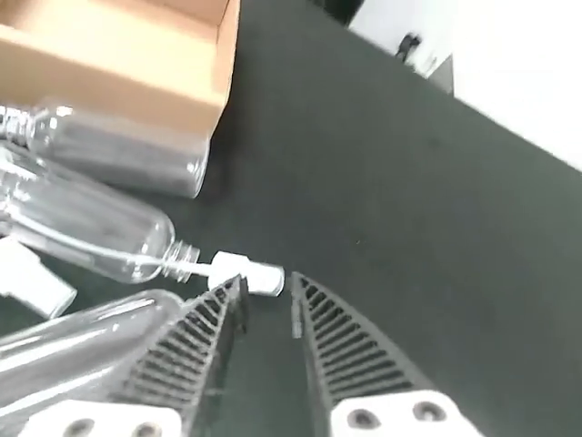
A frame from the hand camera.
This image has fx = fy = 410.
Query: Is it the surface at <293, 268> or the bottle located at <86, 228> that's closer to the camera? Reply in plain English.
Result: Between the bottle located at <86, 228> and the surface at <293, 268>, the nearer to the camera turns out to be the bottle located at <86, 228>.
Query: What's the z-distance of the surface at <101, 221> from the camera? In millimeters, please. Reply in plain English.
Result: The distance between the lens and the surface at <101, 221> is 220mm.
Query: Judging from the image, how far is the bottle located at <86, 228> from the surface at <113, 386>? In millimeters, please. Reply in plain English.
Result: A straight line from the bottle located at <86, 228> to the surface at <113, 386> would be 154mm long.
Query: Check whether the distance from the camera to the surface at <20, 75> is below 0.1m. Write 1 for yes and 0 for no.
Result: 0
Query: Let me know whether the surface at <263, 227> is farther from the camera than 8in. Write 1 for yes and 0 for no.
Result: 1
